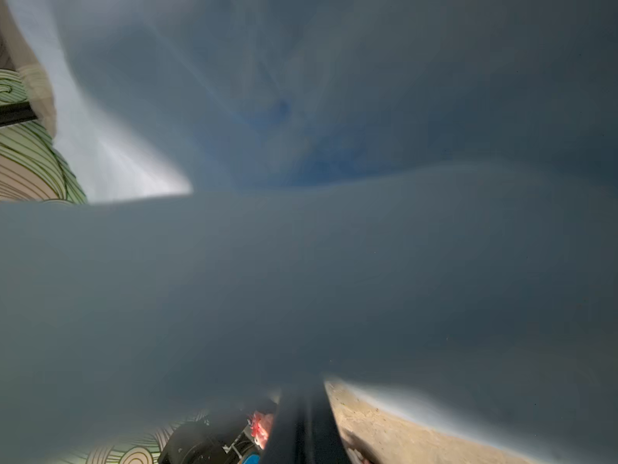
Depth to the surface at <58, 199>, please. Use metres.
Maybe 0.653 metres.
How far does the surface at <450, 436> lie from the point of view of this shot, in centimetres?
I'd estimate 14.5 centimetres.
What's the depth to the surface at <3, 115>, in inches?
I'd estimate 23.8 inches.
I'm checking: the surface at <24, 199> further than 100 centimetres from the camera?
no
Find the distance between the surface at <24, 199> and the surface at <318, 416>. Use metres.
About 0.891 metres, straight-line.
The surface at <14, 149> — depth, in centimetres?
About 61.8 centimetres.
